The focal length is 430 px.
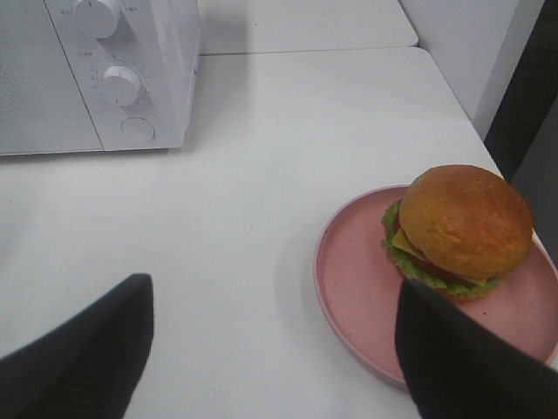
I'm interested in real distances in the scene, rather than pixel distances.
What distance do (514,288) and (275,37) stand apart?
52.0cm

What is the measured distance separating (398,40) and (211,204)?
0.435 meters

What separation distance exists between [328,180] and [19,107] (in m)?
0.332

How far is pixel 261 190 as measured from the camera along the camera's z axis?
0.486 meters

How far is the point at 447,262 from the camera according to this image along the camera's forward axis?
0.346m

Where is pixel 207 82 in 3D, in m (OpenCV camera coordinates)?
(-0.104, -0.161, 0.634)

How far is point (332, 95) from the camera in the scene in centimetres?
60.6

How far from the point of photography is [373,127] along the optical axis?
1.826 feet

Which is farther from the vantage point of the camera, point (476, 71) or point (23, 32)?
point (476, 71)

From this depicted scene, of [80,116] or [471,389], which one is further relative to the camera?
[80,116]

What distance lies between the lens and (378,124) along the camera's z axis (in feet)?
1.839

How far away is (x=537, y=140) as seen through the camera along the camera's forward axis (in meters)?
1.182

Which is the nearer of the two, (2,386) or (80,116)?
(2,386)

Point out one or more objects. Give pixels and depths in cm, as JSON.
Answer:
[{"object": "pink plate", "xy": [353, 288], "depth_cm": 39.7}, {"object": "burger", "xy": [459, 229], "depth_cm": 33.6}]

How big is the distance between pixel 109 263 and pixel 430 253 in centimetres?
29.5

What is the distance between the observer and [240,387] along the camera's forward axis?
0.343 meters

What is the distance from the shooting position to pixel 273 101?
0.599m

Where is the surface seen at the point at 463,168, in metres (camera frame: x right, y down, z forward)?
(0.156, -0.021, 0.370)
